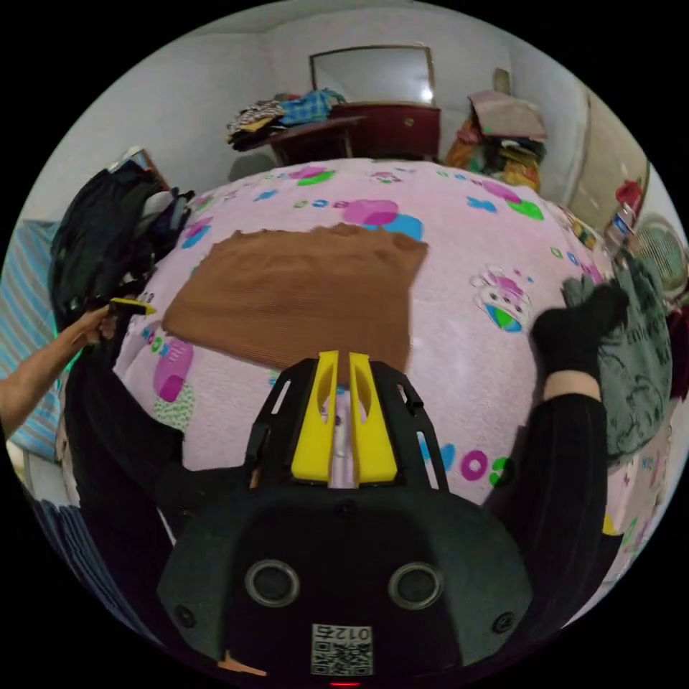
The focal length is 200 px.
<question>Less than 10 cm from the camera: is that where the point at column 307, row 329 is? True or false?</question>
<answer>False</answer>
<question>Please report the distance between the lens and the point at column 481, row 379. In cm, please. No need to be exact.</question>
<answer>About 27 cm</answer>
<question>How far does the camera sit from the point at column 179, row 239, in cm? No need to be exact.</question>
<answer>About 69 cm</answer>
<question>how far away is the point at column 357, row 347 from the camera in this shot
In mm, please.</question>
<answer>About 325 mm</answer>
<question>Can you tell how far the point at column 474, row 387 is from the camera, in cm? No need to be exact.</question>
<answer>About 27 cm</answer>
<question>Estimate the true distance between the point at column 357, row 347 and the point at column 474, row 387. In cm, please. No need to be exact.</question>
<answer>About 20 cm</answer>
